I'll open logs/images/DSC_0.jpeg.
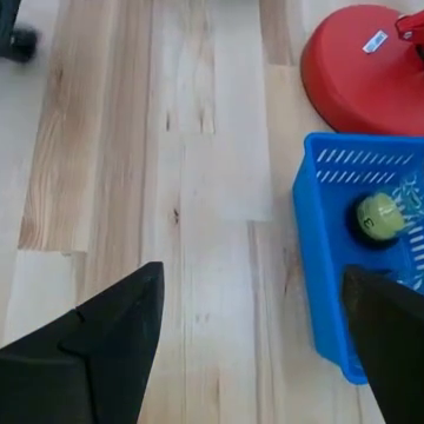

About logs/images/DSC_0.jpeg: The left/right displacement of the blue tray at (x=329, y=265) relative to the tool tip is 5.5 cm right.
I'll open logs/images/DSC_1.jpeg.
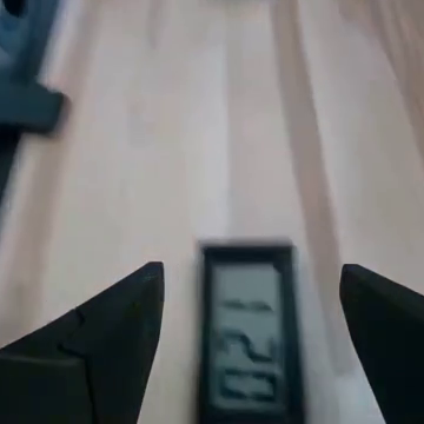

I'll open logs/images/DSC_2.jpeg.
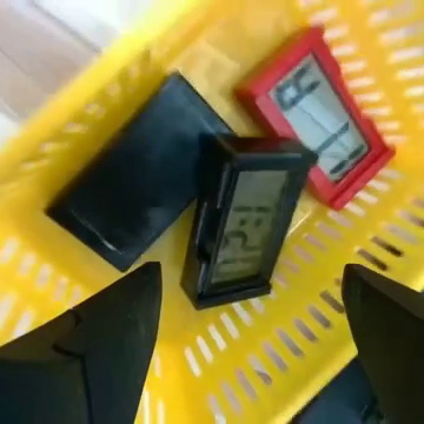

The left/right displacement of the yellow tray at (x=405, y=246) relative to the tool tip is 5.9 cm right.
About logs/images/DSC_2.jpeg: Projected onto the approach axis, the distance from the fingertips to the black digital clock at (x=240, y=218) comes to 2.5 cm.
